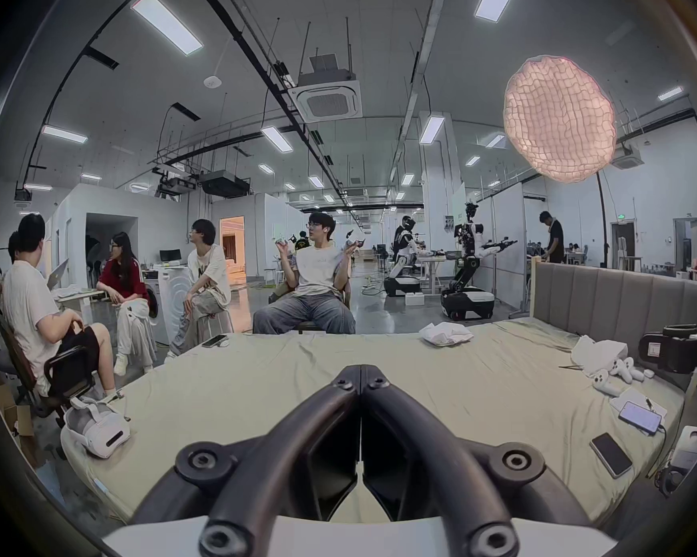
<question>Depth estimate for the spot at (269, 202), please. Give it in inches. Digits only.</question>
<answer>276.4</answer>
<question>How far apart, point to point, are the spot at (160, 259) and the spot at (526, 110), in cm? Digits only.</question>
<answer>829.7</answer>
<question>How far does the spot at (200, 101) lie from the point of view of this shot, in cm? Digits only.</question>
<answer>387.9</answer>
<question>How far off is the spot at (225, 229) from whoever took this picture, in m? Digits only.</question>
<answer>7.089</answer>
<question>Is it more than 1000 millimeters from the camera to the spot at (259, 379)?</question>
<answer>No</answer>
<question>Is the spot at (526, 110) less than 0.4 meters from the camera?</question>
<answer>No</answer>
